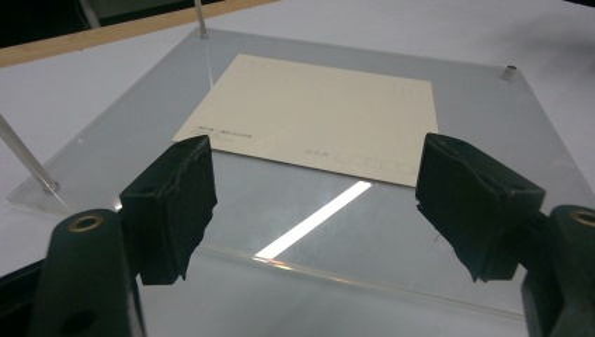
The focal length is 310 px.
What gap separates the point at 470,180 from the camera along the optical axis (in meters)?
0.080

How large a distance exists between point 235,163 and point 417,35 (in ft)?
0.923

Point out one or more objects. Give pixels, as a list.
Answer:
- clear plate [493,114]

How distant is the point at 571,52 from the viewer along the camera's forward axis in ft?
1.099

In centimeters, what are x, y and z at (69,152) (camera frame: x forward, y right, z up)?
(20.0, -15.1, 1.1)

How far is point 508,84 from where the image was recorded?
28.2cm

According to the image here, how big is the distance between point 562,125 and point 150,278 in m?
0.301

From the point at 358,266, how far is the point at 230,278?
0.206 ft

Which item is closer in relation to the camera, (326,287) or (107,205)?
(326,287)

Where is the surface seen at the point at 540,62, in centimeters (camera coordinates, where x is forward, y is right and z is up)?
(31.6, 25.4, 11.1)

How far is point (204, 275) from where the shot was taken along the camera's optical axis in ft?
0.479

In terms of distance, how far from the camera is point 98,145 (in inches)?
8.13

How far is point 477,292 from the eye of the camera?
14.4 cm

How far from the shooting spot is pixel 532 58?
322 millimetres

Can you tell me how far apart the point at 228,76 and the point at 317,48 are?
0.342ft

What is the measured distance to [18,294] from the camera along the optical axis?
0.062 metres

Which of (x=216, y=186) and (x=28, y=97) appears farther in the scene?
(x=28, y=97)

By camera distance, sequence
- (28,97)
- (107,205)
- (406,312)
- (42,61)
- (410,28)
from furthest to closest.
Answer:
1. (410,28)
2. (42,61)
3. (28,97)
4. (107,205)
5. (406,312)
